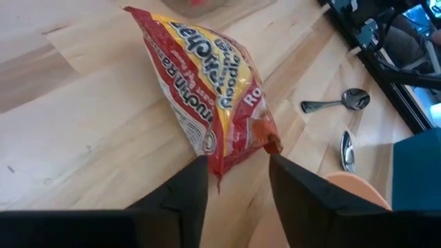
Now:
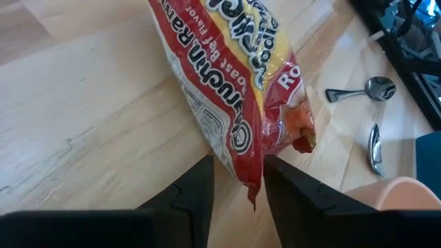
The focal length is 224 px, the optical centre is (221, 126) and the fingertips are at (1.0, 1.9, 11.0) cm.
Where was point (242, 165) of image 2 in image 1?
[210, 161]
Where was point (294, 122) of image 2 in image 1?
[262, 130]
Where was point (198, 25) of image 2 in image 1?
[180, 62]
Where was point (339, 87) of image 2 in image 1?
[315, 99]
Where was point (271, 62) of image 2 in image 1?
[237, 86]
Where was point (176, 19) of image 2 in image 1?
[164, 58]
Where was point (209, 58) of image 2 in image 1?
[189, 86]
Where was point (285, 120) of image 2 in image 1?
[253, 129]
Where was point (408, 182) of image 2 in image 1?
[346, 176]
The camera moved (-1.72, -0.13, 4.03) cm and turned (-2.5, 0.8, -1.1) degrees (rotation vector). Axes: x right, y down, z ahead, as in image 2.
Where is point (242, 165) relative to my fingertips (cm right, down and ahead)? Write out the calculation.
Match in image 1: (210, 161)
Lens distortion: small
With the camera's turn undone = (210, 161) rotated by (2.5, -0.8, 1.1) degrees = (206, 151)
Shift in x = 206 - 242 = -36 px
Pixels from centre = 206 - 221 = -15 px
Depth = (focal length × move right - pixels from centre × move ahead) / shift = (224 × (-1.72) - (-15) × 4.03) / (-36) = (-385.28 - (-60.45)) / (-36) = -324.83 / (-36) = 9.0 cm
Right of the camera = (x - centre x) × depth / focal length = (242 - 221) × 9.0 / 224 = 0.8 cm
Down from the camera = (y - centre y) × depth / focal length = (165 - 126) × 9.0 / 224 = 1.6 cm
From the fingertips = (right, down, depth) - fingertips = (0.8, 1.6, 9.0) - (1.0, 1.9, 11.0) = (-0.2, -0.3, -2.0) cm
Between the fingers? yes
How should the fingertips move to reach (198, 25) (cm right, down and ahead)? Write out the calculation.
Match in image 1: (180, 62)
Lens distortion: small
With the camera's turn undone = (180, 62) rotated by (2.5, -0.8, 1.1) degrees = (178, 50)
Shift in y = 50 - 25 = 25 px
Pixels from centre = 50 - 126 = -76 px
Depth = (focal length × move down - pixels from centre × move ahead) / shift = (224 × (-0.13) - (-76) × 4.03) / 25 = (-29.12 - (-306.28)) / 25 = 277.16 / 25 = 11.1 cm
Right of the camera = (x - centre x) × depth / focal length = (198 - 221) × 11.1 / 224 = -1.1 cm
Down from the camera = (y - centre y) × depth / focal length = (25 - 126) × 11.1 / 224 = -5.0 cm
From the fingertips = (right, down, depth) - fingertips = (-1.1, -5.0, 11.1) - (1.0, 1.9, 11.0) = (-2.1, -6.9, 0.1) cm
Between the fingers? no
